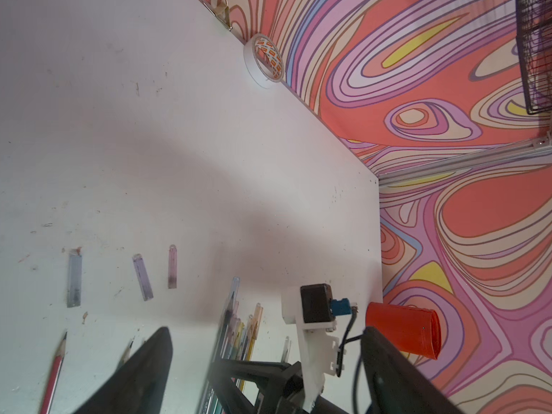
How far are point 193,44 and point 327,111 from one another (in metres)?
0.393

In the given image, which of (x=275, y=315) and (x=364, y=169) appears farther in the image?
(x=364, y=169)

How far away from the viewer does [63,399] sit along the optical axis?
21.4 centimetres

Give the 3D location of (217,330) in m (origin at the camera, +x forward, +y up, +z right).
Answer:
(0.339, -0.165, -0.084)

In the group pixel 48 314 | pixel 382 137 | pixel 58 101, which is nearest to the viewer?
pixel 48 314

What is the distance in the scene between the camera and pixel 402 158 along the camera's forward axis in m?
0.824

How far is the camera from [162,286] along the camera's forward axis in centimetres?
29.3

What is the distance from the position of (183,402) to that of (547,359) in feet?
2.519

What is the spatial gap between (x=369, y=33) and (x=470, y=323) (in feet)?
2.355

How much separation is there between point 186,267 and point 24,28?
292mm

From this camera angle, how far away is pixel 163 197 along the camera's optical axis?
12.16 inches

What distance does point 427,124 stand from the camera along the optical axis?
0.680 m

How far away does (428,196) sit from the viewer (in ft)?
2.715

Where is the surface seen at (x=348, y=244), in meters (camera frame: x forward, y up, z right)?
(0.661, -0.094, 0.194)

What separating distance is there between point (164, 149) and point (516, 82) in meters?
0.737

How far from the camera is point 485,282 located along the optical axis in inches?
26.19

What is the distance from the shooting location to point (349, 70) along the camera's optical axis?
0.549m

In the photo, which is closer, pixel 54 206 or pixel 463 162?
pixel 54 206

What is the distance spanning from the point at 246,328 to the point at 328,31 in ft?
1.752

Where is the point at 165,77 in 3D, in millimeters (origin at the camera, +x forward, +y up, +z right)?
(335, 173, -159)

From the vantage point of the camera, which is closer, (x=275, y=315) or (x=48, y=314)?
(x=48, y=314)

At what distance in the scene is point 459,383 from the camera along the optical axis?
2.101 ft

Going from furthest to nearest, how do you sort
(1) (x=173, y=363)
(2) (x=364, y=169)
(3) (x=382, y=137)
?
1. (2) (x=364, y=169)
2. (3) (x=382, y=137)
3. (1) (x=173, y=363)
